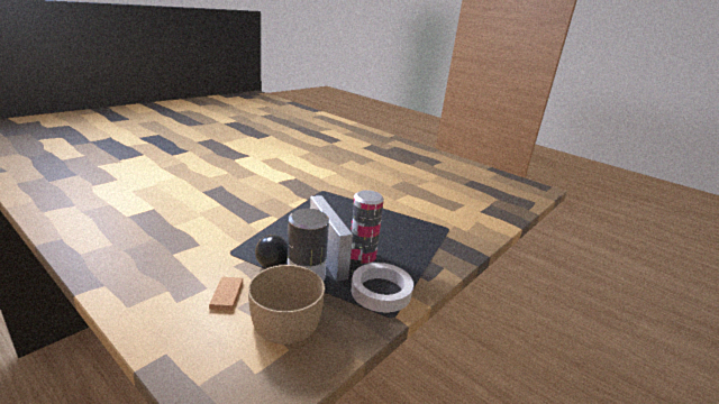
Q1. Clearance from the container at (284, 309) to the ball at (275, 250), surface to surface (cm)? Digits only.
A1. 5.9

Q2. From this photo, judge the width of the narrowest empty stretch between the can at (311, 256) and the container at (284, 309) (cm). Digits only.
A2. 2.3

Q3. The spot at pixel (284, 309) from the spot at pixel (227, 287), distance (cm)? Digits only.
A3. 10.3

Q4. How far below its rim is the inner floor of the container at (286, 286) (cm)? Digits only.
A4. 6.0

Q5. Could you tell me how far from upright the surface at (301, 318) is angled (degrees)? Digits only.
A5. 2

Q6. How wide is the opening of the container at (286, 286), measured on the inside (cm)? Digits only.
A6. 10.5

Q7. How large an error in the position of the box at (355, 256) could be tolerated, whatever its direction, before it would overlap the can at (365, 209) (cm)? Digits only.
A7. 1.1

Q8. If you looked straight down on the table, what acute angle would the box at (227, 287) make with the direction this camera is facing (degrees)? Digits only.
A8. 4

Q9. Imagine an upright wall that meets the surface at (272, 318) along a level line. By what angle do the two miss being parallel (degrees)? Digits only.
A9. 1

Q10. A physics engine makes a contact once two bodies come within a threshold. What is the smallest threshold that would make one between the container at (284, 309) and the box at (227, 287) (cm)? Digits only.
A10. 3.4

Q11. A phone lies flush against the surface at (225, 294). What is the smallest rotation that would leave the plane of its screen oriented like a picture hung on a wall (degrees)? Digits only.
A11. 90

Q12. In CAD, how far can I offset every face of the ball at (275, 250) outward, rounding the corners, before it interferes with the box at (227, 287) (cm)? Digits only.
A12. 3.9

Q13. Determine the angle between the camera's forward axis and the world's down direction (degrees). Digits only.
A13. 64

